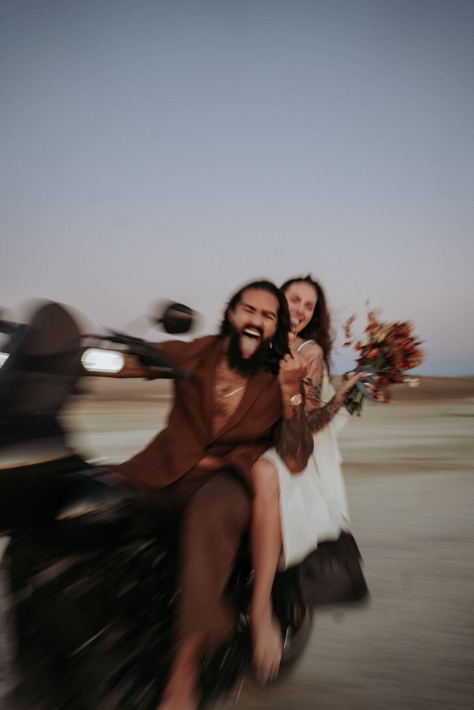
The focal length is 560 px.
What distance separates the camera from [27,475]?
48.9 inches

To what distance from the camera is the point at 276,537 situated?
1.93 meters

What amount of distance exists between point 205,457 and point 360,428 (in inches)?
415

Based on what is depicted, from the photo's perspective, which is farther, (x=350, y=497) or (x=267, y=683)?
(x=350, y=497)

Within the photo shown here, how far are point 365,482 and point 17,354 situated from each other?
18.2 ft

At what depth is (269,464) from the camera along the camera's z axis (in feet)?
6.60

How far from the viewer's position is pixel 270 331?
8.09 feet

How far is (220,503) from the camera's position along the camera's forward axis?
1.75 meters

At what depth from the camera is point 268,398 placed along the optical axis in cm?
223

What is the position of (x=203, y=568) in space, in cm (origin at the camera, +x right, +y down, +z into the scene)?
(-10, 63, 164)

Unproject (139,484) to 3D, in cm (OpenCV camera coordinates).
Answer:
(-34, 46, 196)

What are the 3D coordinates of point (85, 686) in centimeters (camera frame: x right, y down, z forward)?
(-38, 84, 141)

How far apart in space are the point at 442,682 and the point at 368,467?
16.9ft

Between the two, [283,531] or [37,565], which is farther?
[283,531]

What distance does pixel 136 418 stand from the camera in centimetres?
1361

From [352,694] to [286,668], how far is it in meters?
0.27

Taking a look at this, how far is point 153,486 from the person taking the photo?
1987 mm

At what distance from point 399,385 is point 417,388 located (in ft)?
82.7

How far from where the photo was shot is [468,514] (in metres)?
4.92

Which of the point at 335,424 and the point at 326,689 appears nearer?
the point at 326,689

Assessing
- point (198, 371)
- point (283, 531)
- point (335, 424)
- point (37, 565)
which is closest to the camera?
point (37, 565)

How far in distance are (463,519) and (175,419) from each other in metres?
3.53

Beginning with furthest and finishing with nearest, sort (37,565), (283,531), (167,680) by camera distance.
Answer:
(283,531) → (167,680) → (37,565)
